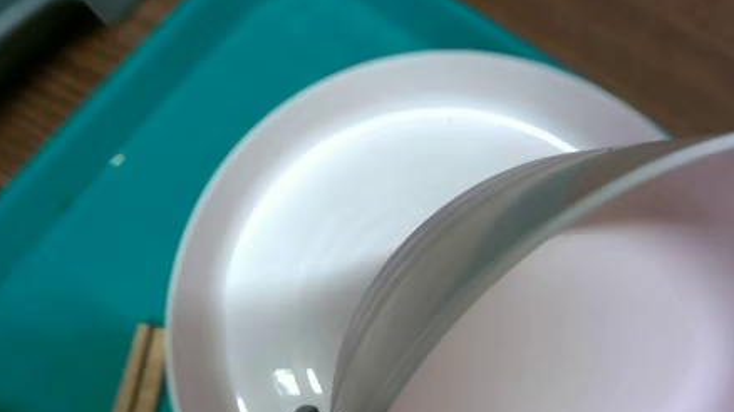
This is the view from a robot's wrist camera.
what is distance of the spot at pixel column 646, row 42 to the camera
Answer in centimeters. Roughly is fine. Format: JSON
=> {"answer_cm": 23}
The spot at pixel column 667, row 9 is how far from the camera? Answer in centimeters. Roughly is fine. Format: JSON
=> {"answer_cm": 23}
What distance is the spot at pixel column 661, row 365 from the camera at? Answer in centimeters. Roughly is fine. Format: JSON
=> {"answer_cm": 12}
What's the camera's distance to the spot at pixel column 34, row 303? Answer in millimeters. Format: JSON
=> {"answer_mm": 189}
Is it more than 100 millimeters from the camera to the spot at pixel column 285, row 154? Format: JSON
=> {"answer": true}
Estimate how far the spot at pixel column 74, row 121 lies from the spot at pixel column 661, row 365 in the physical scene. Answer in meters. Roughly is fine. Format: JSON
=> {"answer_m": 0.20}
